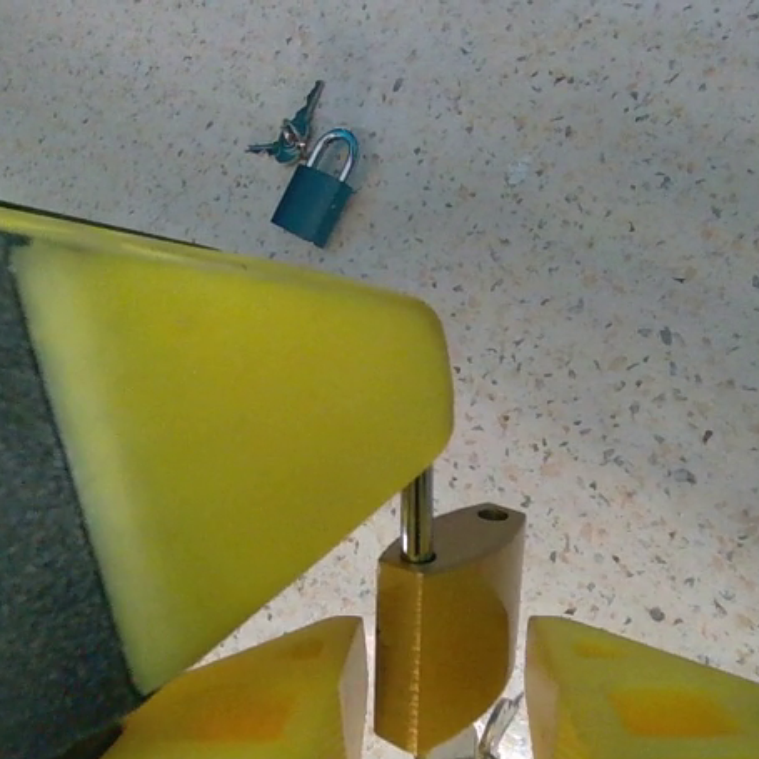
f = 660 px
In this photo, which edge of the brass padlock faces toward the key at (299,127): right or left?
Answer: Left.
If the brass padlock were stacked directly on top of the key at (299,127), which way would the brass padlock have to shift sideways in the image: right or left?
Answer: Left.
Turn the image a quarter turn anticlockwise: which of the brass padlock or the key at (299,127) is then nearer the left-hand edge?
Answer: The key.
Suppose the lens is sharp at the distance of the key at (299,127). Is the brass padlock blurry from being behind the focus or in front of the focus?
Answer: In front of the focus.
